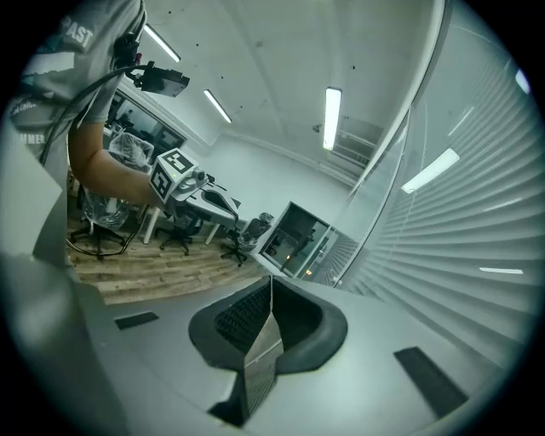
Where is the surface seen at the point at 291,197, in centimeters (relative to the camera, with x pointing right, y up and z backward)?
(54.3, 46.8, -342.4)

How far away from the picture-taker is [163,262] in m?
1.375

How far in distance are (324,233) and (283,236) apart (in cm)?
111.6

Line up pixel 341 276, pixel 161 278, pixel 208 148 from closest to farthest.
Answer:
pixel 341 276, pixel 161 278, pixel 208 148

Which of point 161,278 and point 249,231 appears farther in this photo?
point 249,231

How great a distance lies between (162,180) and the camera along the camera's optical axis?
18.8 centimetres

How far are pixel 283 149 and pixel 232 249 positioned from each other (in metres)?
2.941

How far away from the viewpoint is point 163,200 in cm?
20.6

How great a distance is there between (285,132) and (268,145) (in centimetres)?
63.4

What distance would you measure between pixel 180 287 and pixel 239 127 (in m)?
5.264

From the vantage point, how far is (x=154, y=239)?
1574 millimetres

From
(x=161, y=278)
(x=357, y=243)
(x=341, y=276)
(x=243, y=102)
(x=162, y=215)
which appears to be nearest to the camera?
(x=341, y=276)

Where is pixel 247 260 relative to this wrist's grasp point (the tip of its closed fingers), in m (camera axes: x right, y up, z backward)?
(-0.600, -1.077, -3.007)

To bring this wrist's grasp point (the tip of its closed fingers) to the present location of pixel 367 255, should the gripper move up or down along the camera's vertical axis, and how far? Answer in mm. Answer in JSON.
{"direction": "down", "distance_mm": 101}

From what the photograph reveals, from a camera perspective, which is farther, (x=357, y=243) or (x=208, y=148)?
(x=208, y=148)

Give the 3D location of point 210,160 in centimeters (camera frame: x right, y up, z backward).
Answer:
(-241.7, 218.4, -463.2)

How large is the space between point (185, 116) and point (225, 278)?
517.2 cm

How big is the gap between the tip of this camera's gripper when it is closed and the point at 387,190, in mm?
643

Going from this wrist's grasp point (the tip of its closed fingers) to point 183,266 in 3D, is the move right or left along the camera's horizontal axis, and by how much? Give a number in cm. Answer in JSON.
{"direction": "left", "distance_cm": 125.8}

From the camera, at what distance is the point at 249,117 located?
3.505 meters

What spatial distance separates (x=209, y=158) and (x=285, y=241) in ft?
14.171

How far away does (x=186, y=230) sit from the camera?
5.516 feet

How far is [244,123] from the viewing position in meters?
3.905

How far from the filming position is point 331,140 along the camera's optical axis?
1.917 meters

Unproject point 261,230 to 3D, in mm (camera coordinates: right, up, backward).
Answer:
(-196, -306, -2593)

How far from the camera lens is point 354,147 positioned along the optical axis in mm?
2224

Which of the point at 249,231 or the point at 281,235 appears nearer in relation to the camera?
the point at 249,231
